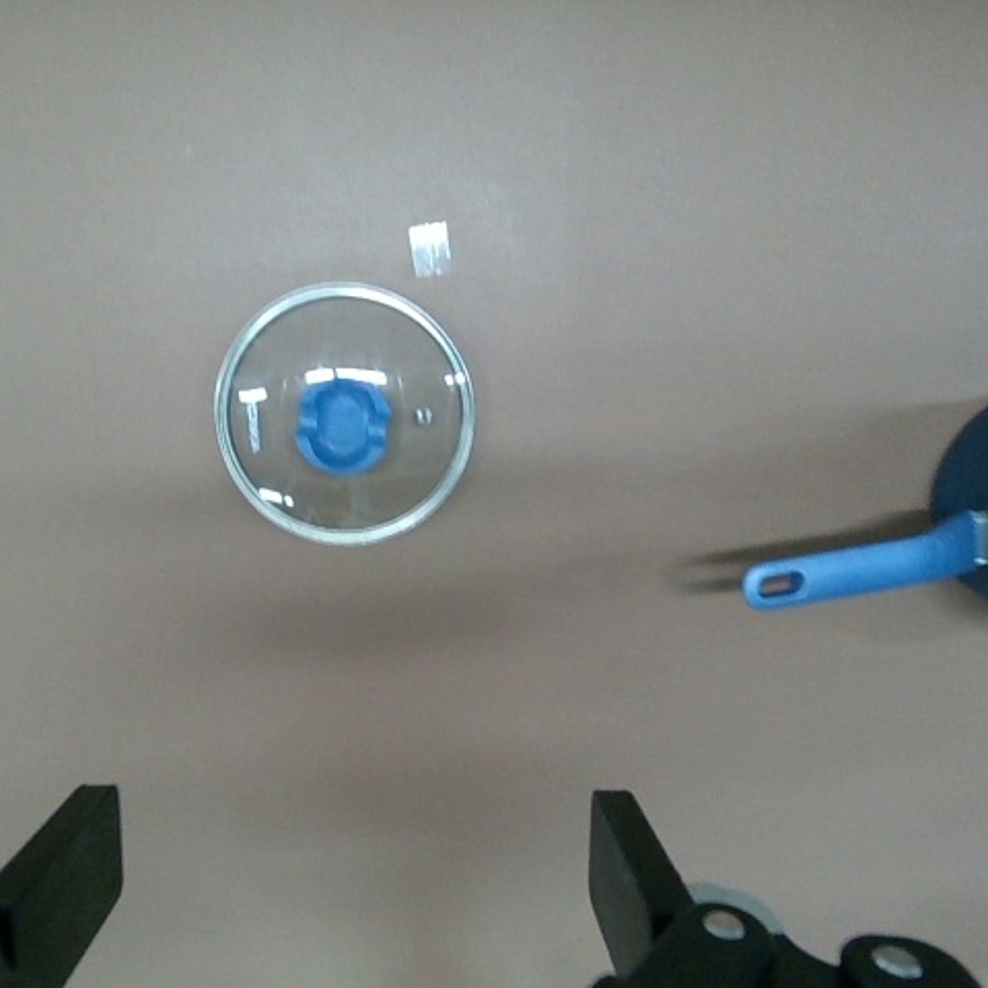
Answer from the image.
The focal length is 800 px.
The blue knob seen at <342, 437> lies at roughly 49.3 centimeters from the camera.
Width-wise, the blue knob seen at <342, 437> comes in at 5.4 centimeters.
